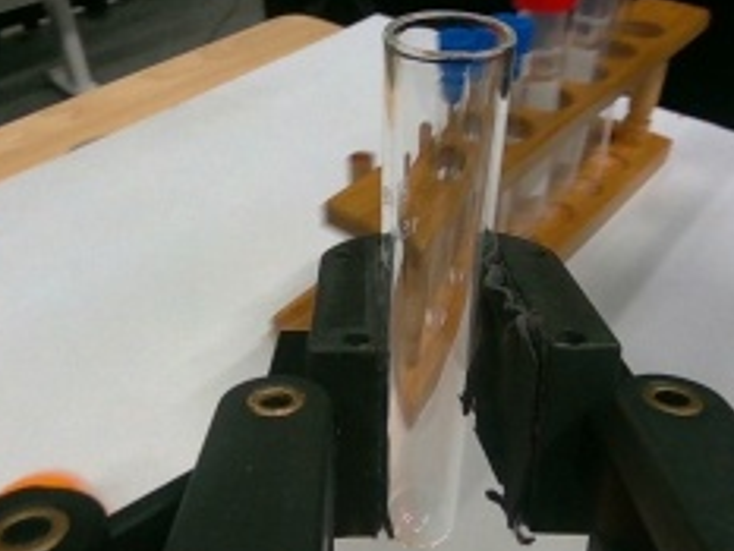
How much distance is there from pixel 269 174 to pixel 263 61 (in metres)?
0.20

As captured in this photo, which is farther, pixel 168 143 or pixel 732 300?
pixel 168 143

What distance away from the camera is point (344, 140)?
405 mm

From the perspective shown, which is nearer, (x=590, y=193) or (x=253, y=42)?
(x=590, y=193)

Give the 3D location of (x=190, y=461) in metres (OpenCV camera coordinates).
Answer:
(-0.062, 0.066, 0.242)

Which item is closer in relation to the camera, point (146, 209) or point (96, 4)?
point (146, 209)

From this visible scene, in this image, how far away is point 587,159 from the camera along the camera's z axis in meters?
0.35

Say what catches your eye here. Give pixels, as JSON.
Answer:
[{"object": "tube", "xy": [442, 272]}]

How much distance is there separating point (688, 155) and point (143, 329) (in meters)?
0.31

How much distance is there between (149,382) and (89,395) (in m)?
0.02

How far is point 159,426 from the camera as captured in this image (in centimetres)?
25.3

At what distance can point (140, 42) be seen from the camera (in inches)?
79.54

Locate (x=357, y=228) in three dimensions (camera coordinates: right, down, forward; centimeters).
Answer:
(-0.3, -1.4, 20.9)

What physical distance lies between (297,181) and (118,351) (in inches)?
5.49

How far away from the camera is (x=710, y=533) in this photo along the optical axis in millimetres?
51

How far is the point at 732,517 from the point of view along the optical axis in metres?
0.05

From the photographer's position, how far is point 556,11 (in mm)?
234

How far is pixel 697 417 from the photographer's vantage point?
0.229 ft
